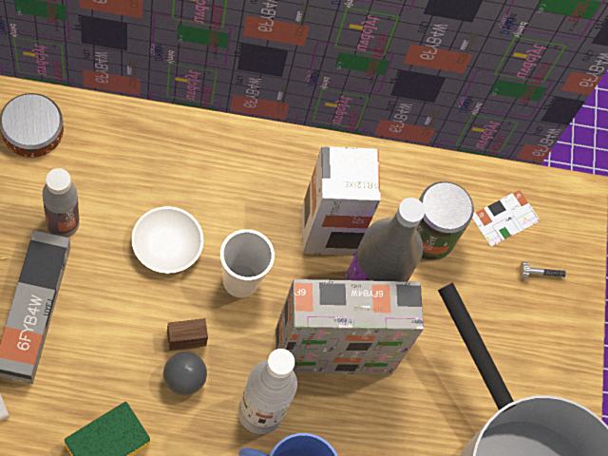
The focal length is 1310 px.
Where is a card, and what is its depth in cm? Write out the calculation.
Pixel: (505, 218)
Edge pixels: (497, 202), (514, 234)
Apparent size = sqrt((514 - 497)^2 + (234 - 202)^2) = 36 px
True size ≈ 5.2 cm
Distance = focal length * true size / apparent size = 1310 * 5.2 / 36 = 189.2 cm
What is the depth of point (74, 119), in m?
1.82
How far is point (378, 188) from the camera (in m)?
1.63
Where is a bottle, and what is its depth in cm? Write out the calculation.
Pixel: (268, 392)
Edge pixels: (246, 383), (292, 398)
Apparent size = sqrt((292 - 246)^2 + (398 - 383)^2) = 48 px
True size ≈ 5.8 cm
Distance = focal length * true size / apparent size = 1310 * 5.8 / 48 = 158.3 cm
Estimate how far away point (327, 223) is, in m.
1.69
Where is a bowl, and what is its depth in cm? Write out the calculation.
Pixel: (167, 239)
Edge pixels: (132, 239), (202, 239)
Apparent size = 202 - 132 = 70 px
True size ≈ 9.4 cm
Distance = focal length * true size / apparent size = 1310 * 9.4 / 70 = 175.9 cm
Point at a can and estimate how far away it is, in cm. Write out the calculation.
Pixel: (31, 124)
Edge pixels: (31, 93), (31, 157)
Apparent size = 157 - 93 = 64 px
True size ≈ 8.9 cm
Distance = focal length * true size / apparent size = 1310 * 8.9 / 64 = 182.2 cm
